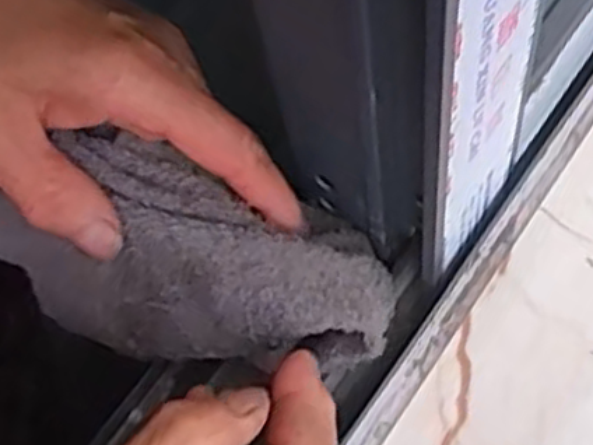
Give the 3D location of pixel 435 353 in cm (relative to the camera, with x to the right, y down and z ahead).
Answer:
(5.2, 4.9, 35.0)

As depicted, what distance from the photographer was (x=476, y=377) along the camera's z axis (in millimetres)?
345

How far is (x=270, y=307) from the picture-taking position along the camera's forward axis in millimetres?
306

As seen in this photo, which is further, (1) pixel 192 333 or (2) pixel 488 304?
(2) pixel 488 304

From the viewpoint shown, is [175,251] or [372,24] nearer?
[372,24]

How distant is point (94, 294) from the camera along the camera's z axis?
0.313 metres

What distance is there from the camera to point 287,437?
257mm

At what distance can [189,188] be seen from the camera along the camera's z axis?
11.85 inches

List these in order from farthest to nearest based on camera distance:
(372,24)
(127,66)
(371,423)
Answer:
(371,423)
(127,66)
(372,24)

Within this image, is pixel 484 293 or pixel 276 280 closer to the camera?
pixel 276 280

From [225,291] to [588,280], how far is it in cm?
14.4

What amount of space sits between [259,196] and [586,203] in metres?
0.141

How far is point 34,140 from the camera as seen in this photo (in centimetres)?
28.4

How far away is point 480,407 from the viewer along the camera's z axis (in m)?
0.341

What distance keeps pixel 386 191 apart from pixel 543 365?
4.03 inches

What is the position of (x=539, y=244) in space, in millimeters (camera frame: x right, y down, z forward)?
(95, 9, 364)

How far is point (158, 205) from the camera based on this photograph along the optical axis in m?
0.298

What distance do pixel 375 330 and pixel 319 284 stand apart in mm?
24

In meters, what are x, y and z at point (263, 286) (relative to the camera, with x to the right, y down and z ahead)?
(-0.010, 0.020, 0.305)

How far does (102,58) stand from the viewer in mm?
276

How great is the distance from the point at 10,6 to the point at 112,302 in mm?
96

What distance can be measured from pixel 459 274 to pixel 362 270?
0.127ft

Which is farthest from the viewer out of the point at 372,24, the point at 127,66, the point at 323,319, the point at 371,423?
the point at 371,423
